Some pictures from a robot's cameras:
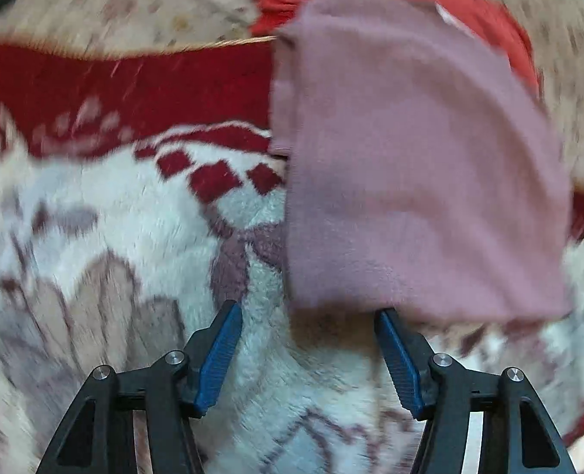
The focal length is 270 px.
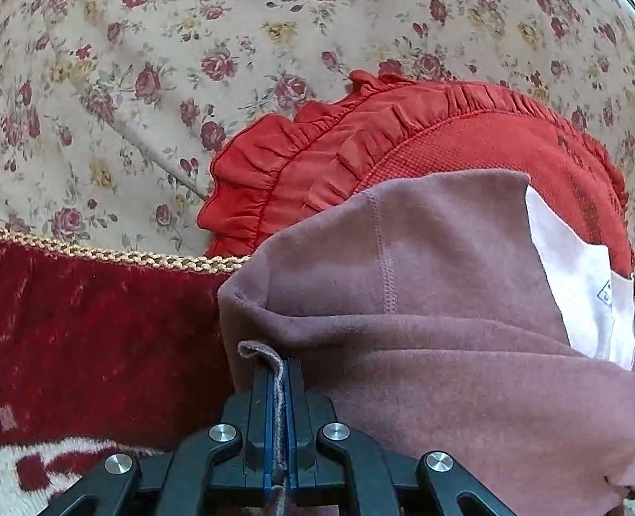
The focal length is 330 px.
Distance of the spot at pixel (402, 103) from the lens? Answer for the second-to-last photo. Approx. 14.5cm
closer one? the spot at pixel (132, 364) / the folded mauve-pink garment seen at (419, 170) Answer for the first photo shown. The spot at pixel (132, 364)
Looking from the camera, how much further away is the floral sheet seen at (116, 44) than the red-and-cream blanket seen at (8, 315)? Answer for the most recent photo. Approx. 7.2cm
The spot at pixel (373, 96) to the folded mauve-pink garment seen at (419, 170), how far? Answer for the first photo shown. Approx. 5.5cm
